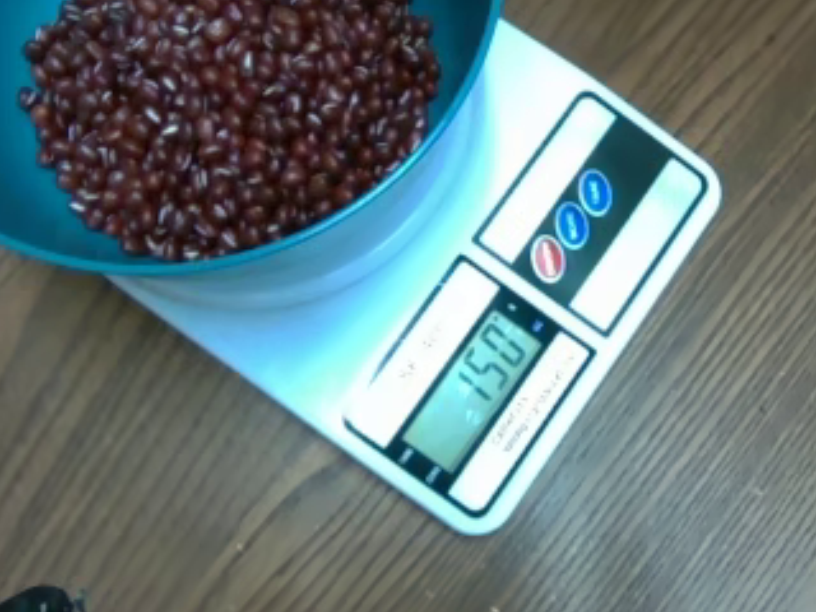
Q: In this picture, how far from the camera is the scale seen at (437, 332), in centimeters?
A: 27.0 cm
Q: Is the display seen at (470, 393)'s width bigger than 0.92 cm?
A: yes
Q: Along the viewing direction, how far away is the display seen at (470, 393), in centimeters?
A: 26.9 cm
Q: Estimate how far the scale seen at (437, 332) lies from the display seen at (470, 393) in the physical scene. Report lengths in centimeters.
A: 2.3 cm
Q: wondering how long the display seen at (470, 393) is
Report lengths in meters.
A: 0.051 m
